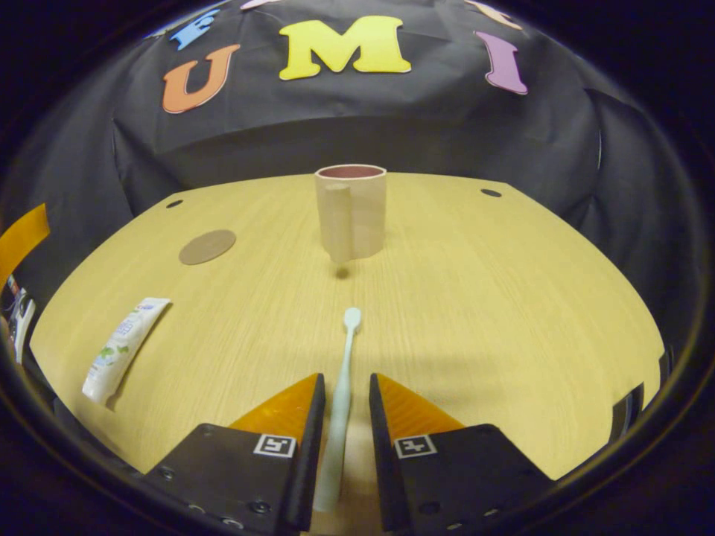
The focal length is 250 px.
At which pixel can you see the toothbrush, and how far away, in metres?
(340, 402), 0.128 metres

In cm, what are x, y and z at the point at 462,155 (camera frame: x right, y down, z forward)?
(29.9, -36.1, 55.1)

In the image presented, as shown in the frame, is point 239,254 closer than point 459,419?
No

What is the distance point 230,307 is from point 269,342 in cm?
6.7

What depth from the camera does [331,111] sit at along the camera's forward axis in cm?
48.6

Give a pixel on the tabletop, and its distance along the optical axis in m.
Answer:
(501, 298), 0.214 m

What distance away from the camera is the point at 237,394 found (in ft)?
0.442

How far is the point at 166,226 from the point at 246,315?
406 millimetres

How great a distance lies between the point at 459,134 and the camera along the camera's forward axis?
0.508 metres

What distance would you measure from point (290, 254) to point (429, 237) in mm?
185

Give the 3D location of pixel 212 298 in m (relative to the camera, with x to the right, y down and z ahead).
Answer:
(-0.154, 0.036, 0.218)

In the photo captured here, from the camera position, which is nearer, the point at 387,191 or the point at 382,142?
the point at 387,191

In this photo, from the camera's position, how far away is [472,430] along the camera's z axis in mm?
63

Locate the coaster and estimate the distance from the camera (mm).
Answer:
(208, 246), 306 mm

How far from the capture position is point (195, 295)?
0.726ft

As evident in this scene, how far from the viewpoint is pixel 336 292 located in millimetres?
227

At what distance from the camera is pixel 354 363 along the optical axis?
164 millimetres

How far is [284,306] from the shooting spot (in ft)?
0.694

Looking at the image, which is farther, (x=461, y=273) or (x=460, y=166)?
(x=460, y=166)

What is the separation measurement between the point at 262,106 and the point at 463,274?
2.194 feet
